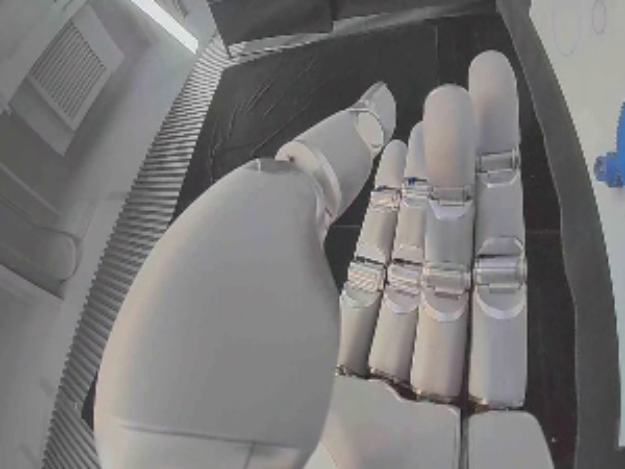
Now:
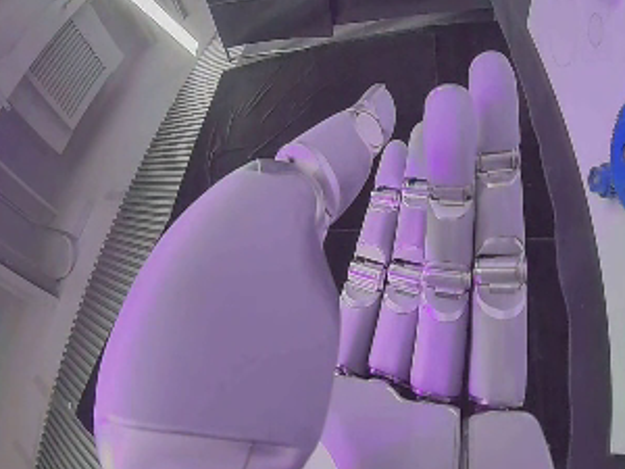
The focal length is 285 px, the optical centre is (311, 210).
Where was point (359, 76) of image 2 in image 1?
[360, 71]
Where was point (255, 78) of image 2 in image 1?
[256, 75]
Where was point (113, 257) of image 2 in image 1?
[116, 257]
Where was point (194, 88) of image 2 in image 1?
[196, 86]
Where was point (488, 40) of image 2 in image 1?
[490, 33]
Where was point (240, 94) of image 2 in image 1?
[241, 92]
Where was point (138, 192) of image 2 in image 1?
[140, 192]
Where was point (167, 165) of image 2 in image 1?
[169, 164]
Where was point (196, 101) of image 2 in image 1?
[198, 99]
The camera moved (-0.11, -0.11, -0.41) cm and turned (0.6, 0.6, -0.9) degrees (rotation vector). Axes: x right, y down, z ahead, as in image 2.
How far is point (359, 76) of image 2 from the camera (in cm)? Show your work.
Match in image 1: (360, 71)
Lens distortion: too large to triangulate
Depth by eye ~ 115.6 cm
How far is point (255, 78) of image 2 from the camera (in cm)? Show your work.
Match in image 1: (256, 75)
Lens distortion: too large to triangulate
Depth by eye ~ 137.6 cm
